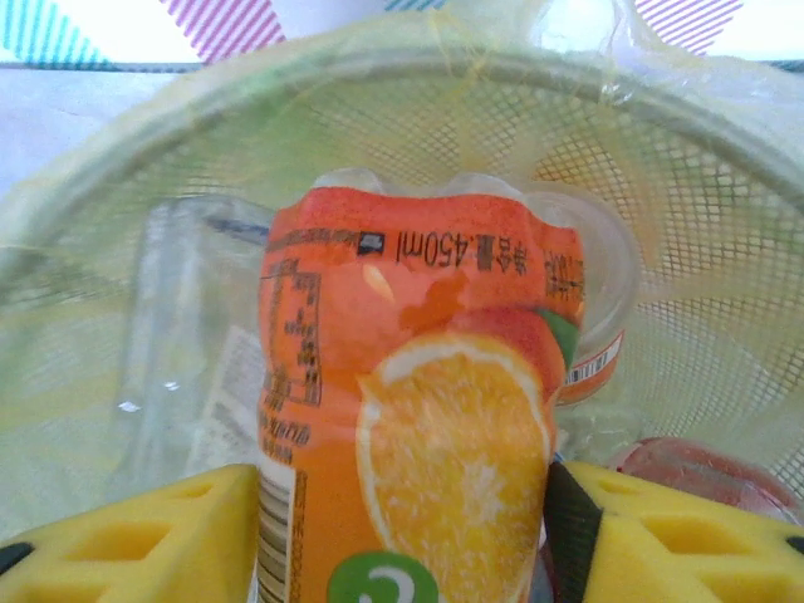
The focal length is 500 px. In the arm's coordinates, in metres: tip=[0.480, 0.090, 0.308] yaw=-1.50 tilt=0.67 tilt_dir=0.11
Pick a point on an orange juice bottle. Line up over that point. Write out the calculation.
Orange juice bottle: at (415, 402)
Where the gripper would land: (404, 489)
Error right in the picture ≈ 0.003 m
Error up in the picture ≈ 0.016 m
Picture right, in the arm's axes = (cos(yaw), sin(yaw)) = (cos(-1.50), sin(-1.50)) = (0.071, -0.997)
Picture up, in the arm's axes = (-sin(yaw), cos(yaw)) = (0.997, 0.071)
Move = error right × picture right + error up × picture up = 0.003 × (0.071, -0.997) + 0.016 × (0.997, 0.071) = (0.016, -0.002) m
New position = tip + move = (0.480, 0.090) + (0.016, -0.002) = (0.496, 0.088) m
Length of the move = √(0.016² + (-0.002)²) = 0.016 m
Already lined up (within 0.02 m)? 0.016 < 0.02, so yes
